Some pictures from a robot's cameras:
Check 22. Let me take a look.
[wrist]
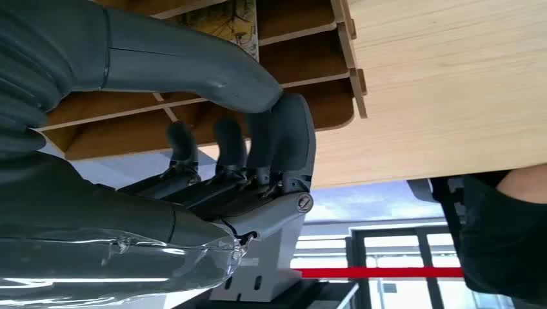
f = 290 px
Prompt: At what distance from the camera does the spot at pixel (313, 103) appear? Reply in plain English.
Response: From the lens, the spot at pixel (313, 103) is about 219 millimeters away.

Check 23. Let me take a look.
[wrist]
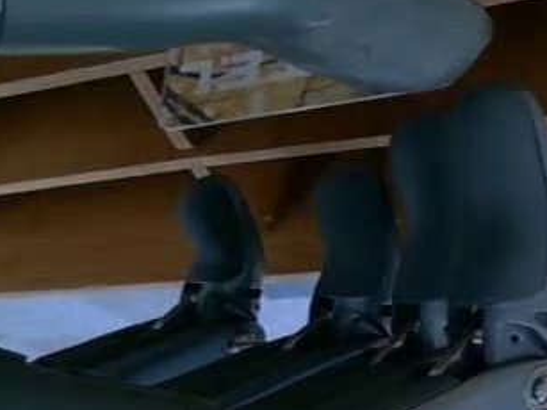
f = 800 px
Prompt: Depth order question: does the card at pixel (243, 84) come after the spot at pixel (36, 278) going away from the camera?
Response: no

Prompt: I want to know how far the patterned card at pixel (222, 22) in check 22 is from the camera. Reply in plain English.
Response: The distance from the camera to the patterned card at pixel (222, 22) in check 22 is 168 millimeters.

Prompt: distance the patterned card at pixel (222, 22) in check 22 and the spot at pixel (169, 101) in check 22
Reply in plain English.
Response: A straight line from the patterned card at pixel (222, 22) in check 22 to the spot at pixel (169, 101) in check 22 would be 62 millimeters long.

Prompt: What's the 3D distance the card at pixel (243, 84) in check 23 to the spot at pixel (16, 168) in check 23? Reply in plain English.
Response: Measured in 3D, the distance from the card at pixel (243, 84) in check 23 to the spot at pixel (16, 168) in check 23 is 81 millimeters.

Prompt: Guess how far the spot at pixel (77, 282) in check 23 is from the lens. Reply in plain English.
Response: The camera sees the spot at pixel (77, 282) in check 23 at a depth of 235 millimeters.

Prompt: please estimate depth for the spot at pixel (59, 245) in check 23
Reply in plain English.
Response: The distance between the camera and the spot at pixel (59, 245) in check 23 comes out to 246 millimeters.

